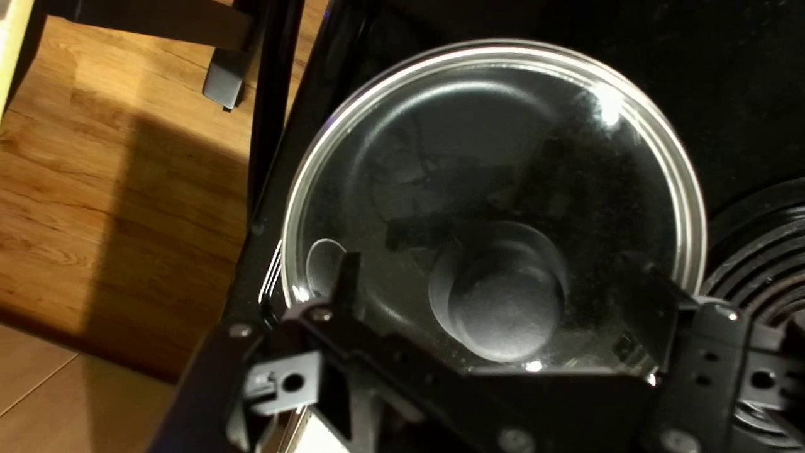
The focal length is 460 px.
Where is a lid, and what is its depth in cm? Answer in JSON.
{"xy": [495, 170], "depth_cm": 21.9}
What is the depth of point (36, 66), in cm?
113.6
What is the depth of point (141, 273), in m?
1.30
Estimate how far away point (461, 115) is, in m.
0.21
